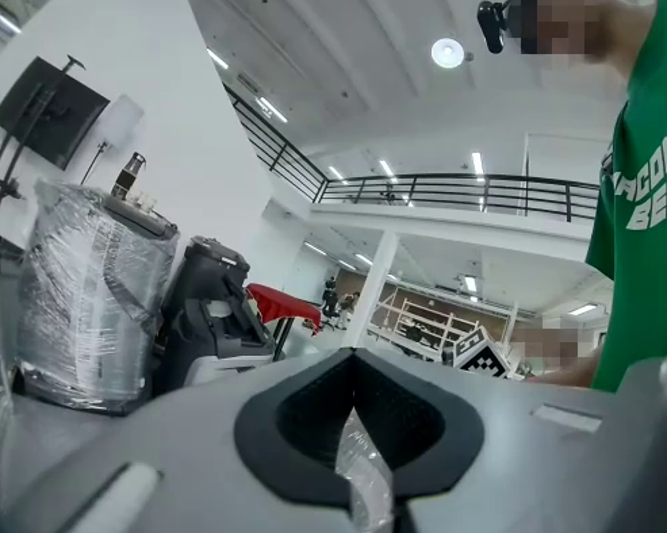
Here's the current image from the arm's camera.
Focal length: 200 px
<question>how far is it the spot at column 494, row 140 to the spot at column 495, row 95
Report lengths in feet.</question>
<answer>The distance separating the spot at column 494, row 140 and the spot at column 495, row 95 is roughly 3.4 ft.</answer>
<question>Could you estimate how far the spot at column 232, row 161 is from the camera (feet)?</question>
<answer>In this image, the depth of the spot at column 232, row 161 is roughly 7.1 ft.</answer>
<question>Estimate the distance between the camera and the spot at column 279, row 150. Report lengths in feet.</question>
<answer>The camera is separated from the spot at column 279, row 150 by 14.0 ft.</answer>
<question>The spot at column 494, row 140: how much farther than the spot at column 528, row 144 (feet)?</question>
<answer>The depth gap between the spot at column 528, row 144 and the farther spot at column 494, row 140 is 3.3 ft.</answer>
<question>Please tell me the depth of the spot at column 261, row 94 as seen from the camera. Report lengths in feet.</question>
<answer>The spot at column 261, row 94 sits 17.1 ft from the camera.</answer>
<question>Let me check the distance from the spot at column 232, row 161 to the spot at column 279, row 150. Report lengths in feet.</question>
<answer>The direct distance between the spot at column 232, row 161 and the spot at column 279, row 150 works out to 8.3 ft.</answer>
